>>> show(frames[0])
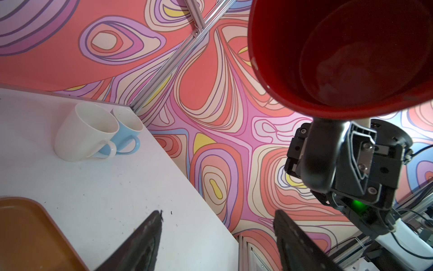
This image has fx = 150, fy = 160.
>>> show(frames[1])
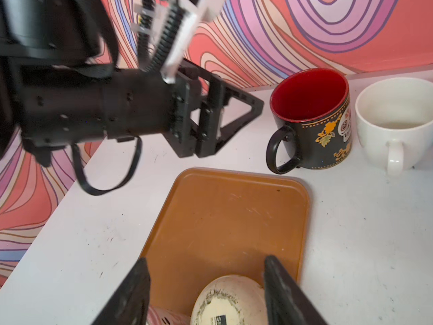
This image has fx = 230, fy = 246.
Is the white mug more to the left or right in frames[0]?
left
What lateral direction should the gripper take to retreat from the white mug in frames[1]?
left
